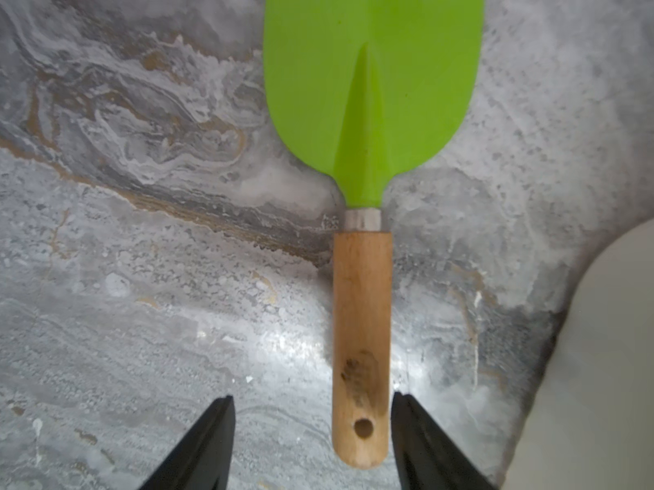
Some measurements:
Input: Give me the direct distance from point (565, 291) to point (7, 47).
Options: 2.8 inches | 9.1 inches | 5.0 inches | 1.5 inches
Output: 9.1 inches
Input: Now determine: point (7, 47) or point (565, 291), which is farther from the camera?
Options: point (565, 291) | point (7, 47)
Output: point (565, 291)
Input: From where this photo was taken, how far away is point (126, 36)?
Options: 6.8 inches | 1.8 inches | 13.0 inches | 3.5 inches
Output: 3.5 inches
